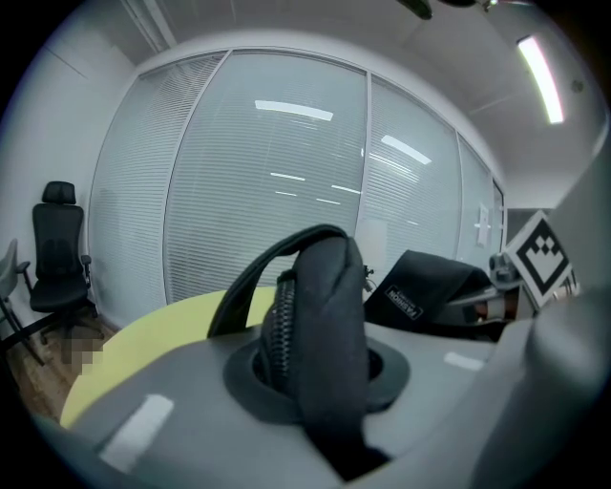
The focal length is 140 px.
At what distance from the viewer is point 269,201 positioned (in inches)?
27.93

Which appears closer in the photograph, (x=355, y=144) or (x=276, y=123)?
(x=276, y=123)

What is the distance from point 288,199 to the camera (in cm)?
72.4

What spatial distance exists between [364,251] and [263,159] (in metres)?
0.68

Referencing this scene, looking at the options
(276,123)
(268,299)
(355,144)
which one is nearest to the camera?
(268,299)

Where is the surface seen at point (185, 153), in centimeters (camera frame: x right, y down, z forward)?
(-69.6, -52.2, 59.8)

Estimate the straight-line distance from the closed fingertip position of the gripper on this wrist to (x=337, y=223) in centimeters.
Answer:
70.5

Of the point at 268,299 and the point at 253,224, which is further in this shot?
the point at 253,224

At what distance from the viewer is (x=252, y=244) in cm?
71.7

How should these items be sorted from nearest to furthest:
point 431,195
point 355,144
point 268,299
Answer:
1. point 268,299
2. point 355,144
3. point 431,195

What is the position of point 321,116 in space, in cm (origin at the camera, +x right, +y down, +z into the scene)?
(8.6, -77.6, 69.9)

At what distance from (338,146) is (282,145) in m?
0.32

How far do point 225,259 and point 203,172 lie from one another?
49.1 cm

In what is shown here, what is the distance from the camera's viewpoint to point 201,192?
25.37 inches

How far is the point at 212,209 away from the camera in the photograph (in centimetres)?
66.5

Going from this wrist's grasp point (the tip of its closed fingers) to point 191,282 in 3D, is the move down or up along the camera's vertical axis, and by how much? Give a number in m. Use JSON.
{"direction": "down", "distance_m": 0.164}

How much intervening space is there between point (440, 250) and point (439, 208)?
0.35 metres

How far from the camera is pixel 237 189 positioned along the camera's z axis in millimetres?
676

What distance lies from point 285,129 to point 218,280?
0.92m

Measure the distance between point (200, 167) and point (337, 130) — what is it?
2.663 feet

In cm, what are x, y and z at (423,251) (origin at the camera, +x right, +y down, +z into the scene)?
(87.6, 5.7, 91.3)

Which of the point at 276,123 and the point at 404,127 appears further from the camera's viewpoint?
the point at 404,127

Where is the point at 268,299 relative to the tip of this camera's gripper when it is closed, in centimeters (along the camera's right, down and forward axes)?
(-17.6, 18.9, 48.7)

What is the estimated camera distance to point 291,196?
725 millimetres

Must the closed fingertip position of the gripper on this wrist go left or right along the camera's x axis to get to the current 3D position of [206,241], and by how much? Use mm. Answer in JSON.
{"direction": "left", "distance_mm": 540}

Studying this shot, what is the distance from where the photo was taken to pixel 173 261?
0.65 meters

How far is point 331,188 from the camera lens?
753mm
